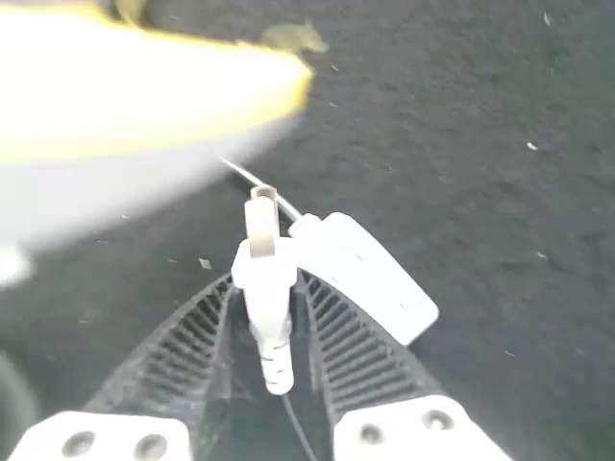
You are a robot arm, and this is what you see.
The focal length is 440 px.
Ranking the socket at x=366, y=275 and the point at x=386, y=36 by depth, the farther comes out as the point at x=386, y=36.
From the lens, the point at x=147, y=150 is about 6.9 inches away.
The point at x=486, y=264 appears at a camera distance of 6.5 inches.
Along the camera's viewing axis, the point at x=528, y=394 is 6.1 inches out.
The point at x=605, y=215 sits 6.7 inches from the camera.
Measured from the camera, the point at x=69, y=173 is 6.9 inches away.
The distance between the lens and the point at x=510, y=197 is 6.8 inches.
